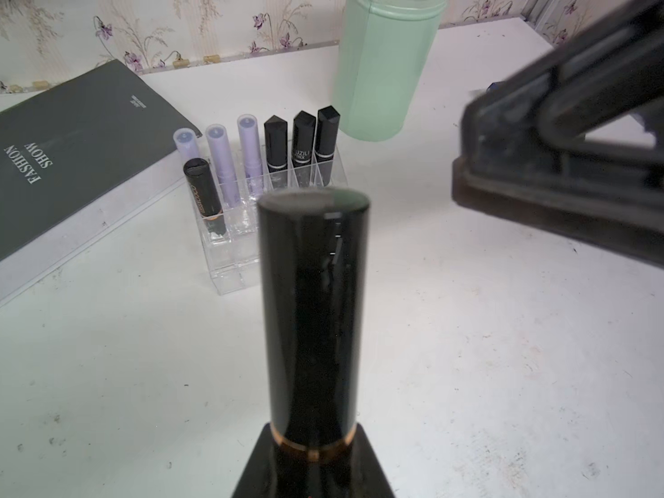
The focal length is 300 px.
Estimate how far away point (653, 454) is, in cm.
26.4
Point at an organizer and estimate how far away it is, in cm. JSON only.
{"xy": [232, 275], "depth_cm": 30.3}
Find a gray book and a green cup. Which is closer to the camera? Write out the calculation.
Gray book: at (7, 187), depth ≈ 28.1 cm
Green cup: at (384, 71), depth ≈ 32.8 cm
Comparison: 28.1 < 32.8
Closer: gray book
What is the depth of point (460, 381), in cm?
27.7
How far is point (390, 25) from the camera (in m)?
0.290
